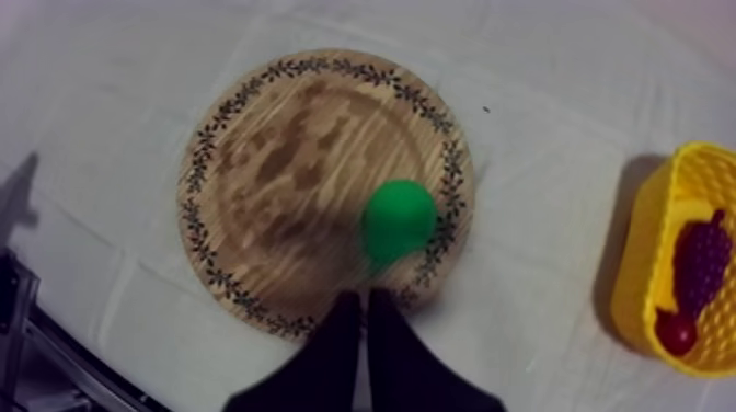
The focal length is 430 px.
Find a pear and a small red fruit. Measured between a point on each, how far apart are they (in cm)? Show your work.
Pear: at (397, 219), depth ≈ 35.9 cm
Small red fruit: at (676, 331), depth ≈ 35.1 cm
Difference across the image ≈ 31.7 cm
Depth difference = 35.9 - 35.1 = 0.8 cm
Distance = √(difference across the image² + depth difference²) = √(31.7² + 0.8²) = 31.7 cm
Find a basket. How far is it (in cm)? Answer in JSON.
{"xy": [641, 258], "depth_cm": 32.8}
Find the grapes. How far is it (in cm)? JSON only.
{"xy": [701, 258], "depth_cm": 35.7}
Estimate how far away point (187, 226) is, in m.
0.409
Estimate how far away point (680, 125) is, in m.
0.427
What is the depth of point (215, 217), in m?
0.412
